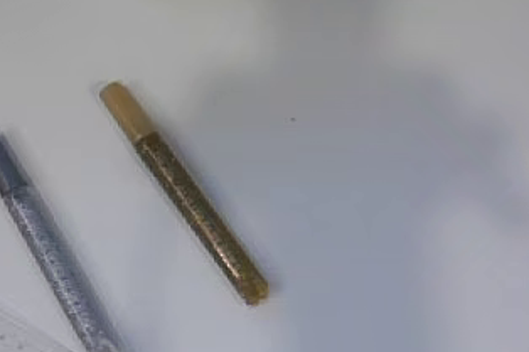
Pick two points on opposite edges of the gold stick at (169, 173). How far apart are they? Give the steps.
Actual size ≈ 13.0 cm
Edge pixels: (106, 86), (263, 301)
Apparent size = √((263 - 106)² + (301 - 86)²) = 266 px
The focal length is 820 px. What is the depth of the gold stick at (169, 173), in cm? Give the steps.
Distance = focal length · actual size / apparent size = 820 · 13.0 / 266 = 40.1 cm
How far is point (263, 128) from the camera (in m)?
0.413
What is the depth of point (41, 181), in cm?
40.9
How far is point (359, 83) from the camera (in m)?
0.416
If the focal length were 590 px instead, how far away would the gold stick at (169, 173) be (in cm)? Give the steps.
Distance = focal length · actual size / apparent size = 590 · 13.0 / 266 = 28.8 cm
